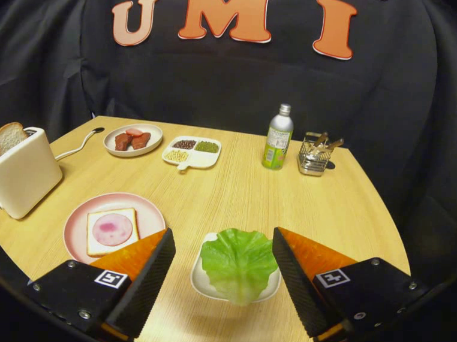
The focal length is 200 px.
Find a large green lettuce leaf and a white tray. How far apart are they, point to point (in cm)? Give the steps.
Large green lettuce leaf: pixel (237, 257), depth ≈ 17.5 cm
White tray: pixel (200, 160), depth ≈ 53.9 cm
Gap across the image ≈ 12.9 cm
Depth gap = 53.9 - 17.5 = 36.4 cm
Total distance = √(gap across the image² + depth gap²) = √(12.9² + 36.4²) = 38.6 cm
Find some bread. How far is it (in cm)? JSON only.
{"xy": [113, 224], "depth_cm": 29.2}
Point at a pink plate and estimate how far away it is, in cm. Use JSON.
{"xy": [117, 200], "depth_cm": 35.8}
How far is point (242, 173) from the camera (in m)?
0.512
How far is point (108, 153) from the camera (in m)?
0.556
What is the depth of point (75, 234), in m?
0.257
